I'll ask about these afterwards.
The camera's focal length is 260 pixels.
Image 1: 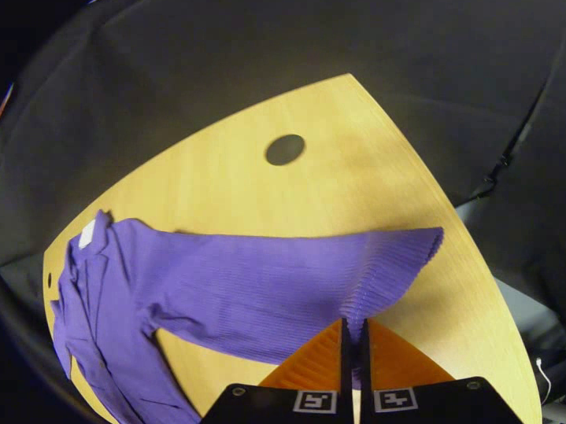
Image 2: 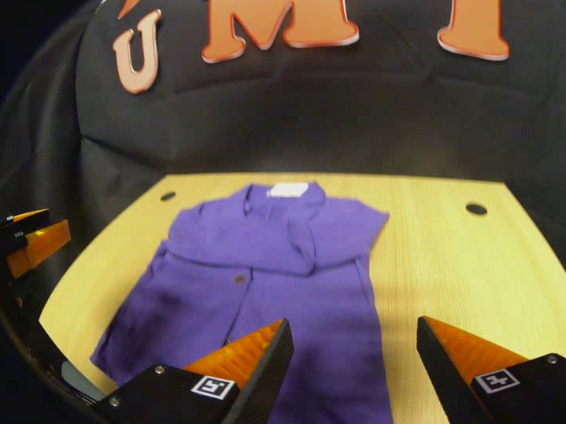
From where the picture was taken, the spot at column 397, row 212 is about 18.3 inches away.
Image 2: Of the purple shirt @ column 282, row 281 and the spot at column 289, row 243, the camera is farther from the spot at column 289, row 243.
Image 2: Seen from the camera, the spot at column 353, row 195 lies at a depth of 21.5 inches.
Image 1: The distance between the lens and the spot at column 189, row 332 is 9.0 inches.
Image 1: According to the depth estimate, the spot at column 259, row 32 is 9.4 inches from the camera.
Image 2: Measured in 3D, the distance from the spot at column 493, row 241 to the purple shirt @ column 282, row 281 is 14.7 inches.
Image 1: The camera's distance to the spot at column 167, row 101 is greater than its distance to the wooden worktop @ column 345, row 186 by 2.2 inches.
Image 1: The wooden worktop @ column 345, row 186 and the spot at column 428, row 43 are 11.6 inches apart.
